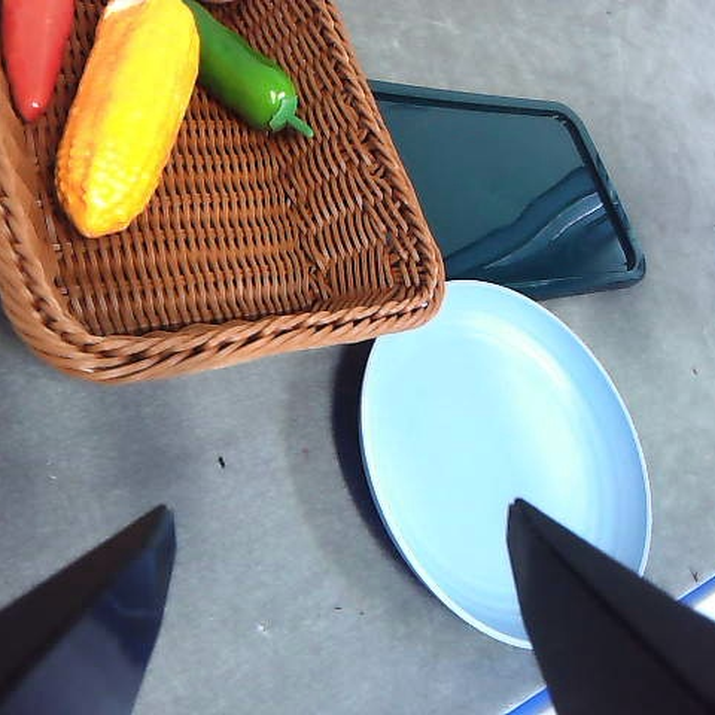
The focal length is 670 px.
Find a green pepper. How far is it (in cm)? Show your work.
Location: (245, 76)
Edge pixels: (221, 101), (260, 52)
Span in pixels = sqrt((260 - 221)^2 + (101 - 52)^2) = 63 px
Physical span ≈ 3.2 cm
Depth = focal length * physical span / span in pixels = 670 * 3.2 / 63 = 34.0 cm
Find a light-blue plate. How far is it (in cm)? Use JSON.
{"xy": [504, 449], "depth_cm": 39.7}
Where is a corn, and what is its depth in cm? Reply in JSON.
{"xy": [127, 112], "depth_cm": 28.3}
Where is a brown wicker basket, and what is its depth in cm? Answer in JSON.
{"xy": [245, 253], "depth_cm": 34.6}
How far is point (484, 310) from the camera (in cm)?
41.5
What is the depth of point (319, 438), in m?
0.340
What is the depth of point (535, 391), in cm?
43.1
